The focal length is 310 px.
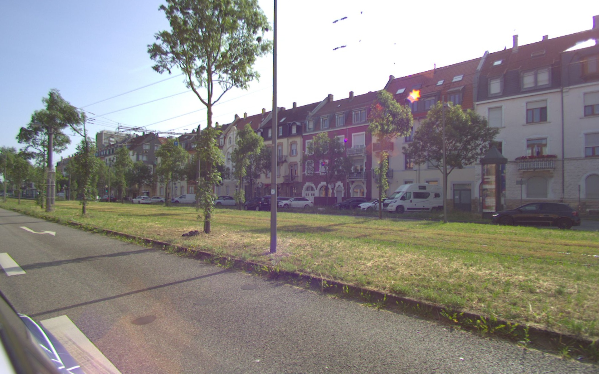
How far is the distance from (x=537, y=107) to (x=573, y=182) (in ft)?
24.6

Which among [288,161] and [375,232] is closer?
[375,232]

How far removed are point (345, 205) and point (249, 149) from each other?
11782 mm

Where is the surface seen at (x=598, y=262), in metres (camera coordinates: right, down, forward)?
(6.03, 1.48, 6.18)

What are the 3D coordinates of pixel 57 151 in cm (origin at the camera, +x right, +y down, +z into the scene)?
(-2101, -297, 2754)

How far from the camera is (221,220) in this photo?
16197mm

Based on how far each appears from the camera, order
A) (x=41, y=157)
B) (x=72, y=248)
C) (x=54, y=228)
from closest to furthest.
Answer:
(x=72, y=248) < (x=54, y=228) < (x=41, y=157)

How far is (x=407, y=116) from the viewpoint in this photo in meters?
17.1

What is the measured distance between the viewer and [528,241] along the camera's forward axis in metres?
8.95

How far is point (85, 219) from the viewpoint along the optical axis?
591 inches

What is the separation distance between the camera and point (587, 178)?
1060 inches

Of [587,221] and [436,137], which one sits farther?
[436,137]

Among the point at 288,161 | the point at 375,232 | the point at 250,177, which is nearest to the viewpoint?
the point at 375,232

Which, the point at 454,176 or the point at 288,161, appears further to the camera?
the point at 288,161

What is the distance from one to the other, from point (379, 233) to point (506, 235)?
415cm

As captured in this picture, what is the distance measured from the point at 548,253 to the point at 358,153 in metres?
34.6

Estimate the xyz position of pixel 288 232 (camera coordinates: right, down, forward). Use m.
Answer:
(-0.21, 1.51, 10.24)

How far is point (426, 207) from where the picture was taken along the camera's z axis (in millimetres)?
27501

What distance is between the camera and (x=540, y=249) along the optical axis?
765 cm

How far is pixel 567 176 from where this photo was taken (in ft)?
90.9

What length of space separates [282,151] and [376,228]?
39765 millimetres

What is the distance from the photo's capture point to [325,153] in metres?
37.2

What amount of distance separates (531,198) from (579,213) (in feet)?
51.8
